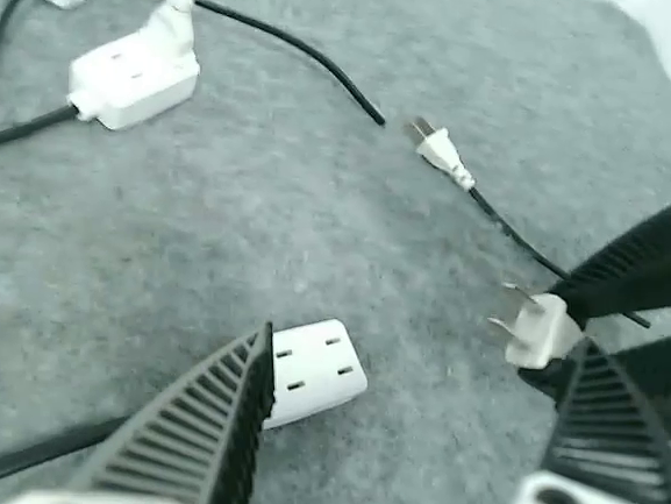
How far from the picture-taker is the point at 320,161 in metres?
0.230

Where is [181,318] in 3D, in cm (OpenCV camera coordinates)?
(-5.2, 2.2, 17.6)

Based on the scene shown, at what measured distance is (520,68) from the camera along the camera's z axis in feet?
1.102

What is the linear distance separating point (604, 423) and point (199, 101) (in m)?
0.181

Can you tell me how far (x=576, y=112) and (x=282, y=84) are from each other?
0.213 meters

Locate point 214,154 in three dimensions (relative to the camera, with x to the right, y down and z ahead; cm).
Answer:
(-4.8, -3.9, 20.6)

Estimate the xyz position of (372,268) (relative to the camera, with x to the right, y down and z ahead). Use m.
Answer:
(0.016, 0.007, 0.222)

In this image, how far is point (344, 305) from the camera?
208mm

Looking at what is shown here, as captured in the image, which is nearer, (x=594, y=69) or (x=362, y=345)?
(x=362, y=345)

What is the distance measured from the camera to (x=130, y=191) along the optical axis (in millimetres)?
184

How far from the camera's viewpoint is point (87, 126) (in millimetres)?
185

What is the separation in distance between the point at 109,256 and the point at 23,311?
3.0 cm

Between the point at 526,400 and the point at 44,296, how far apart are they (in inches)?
7.62

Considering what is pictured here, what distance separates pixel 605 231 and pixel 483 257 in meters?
0.104

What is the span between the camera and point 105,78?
18.3cm

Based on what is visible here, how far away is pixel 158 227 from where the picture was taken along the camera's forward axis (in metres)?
0.184

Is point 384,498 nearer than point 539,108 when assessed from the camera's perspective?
Yes

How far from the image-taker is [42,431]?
14.6cm

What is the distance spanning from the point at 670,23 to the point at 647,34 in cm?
2.2

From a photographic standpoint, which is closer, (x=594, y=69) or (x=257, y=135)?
(x=257, y=135)

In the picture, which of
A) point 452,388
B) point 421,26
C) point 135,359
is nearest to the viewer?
point 135,359

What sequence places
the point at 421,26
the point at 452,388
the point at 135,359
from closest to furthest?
the point at 135,359
the point at 452,388
the point at 421,26

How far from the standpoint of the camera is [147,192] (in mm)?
186
